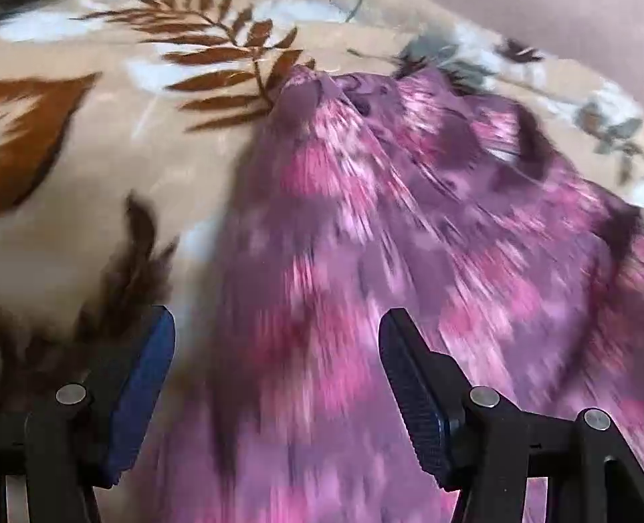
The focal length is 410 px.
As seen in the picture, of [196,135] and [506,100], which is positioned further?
[506,100]

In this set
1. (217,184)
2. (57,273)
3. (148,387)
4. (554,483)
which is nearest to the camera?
(554,483)

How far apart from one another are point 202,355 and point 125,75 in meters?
0.159

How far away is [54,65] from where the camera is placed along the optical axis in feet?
0.586

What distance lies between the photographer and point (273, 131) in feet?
0.636

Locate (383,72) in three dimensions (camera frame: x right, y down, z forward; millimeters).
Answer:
(46, -130, 262)

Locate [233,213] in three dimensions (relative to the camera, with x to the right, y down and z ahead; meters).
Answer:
(-0.042, -0.022, 0.188)

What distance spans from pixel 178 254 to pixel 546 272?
220mm

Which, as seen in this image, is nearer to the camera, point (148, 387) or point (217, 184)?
point (148, 387)

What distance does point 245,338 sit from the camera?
0.497 ft

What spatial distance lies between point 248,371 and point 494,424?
0.315ft

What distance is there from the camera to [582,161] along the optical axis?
1.058 ft

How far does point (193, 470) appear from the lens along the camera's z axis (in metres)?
0.129

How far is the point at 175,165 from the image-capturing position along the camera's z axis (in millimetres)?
191

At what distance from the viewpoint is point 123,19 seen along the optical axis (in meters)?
0.207

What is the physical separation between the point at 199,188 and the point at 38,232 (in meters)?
0.083

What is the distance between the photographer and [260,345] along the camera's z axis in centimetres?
14.9

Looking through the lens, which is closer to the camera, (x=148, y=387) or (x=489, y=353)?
(x=148, y=387)

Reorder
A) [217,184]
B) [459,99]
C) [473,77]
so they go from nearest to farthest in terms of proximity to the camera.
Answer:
[217,184], [459,99], [473,77]

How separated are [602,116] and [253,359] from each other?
461mm

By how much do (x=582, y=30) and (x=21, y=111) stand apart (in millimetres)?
502

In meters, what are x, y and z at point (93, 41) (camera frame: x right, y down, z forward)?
(-0.137, -0.132, 0.194)

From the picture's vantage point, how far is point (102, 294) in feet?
0.525
